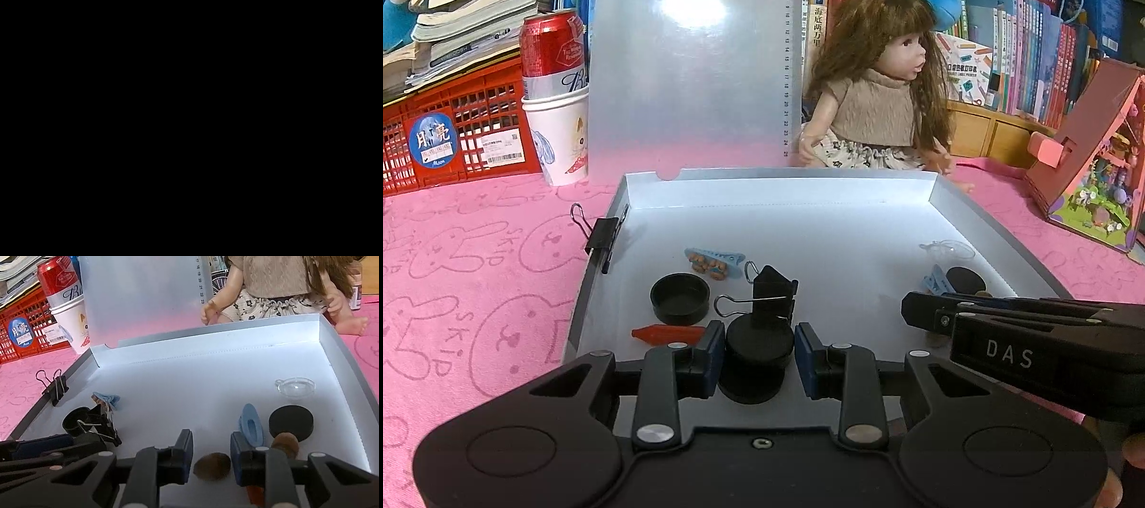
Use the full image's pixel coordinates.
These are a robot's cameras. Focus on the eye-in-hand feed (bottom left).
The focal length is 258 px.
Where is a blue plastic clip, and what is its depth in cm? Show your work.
Position in the image: (252, 425)
Edges: (239, 429), (261, 423)
Size in pixels = sqrt((261 - 239)^2 + (429 - 423)^2) = 23 px
Actual size ≈ 1.6 cm
Distance from the camera = focal length * actual size / size in pixels = 258 * 1.6 / 23 = 17.9 cm
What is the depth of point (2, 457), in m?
0.130
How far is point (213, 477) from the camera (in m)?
0.152
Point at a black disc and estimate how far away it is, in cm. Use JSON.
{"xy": [291, 422], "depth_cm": 17.3}
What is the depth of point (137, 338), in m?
0.307
